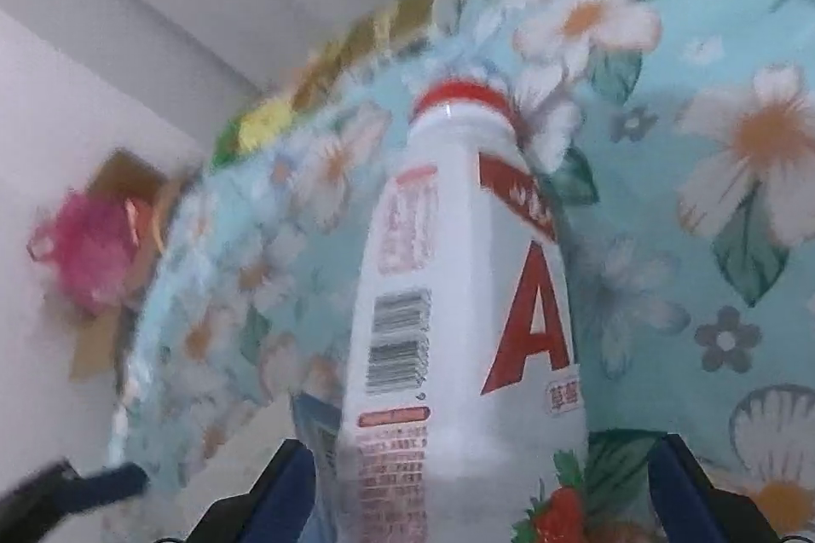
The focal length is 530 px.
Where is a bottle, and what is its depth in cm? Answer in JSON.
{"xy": [471, 402], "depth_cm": 10.5}
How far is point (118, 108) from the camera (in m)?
0.837
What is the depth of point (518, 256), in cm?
12.4
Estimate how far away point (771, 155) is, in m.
0.129
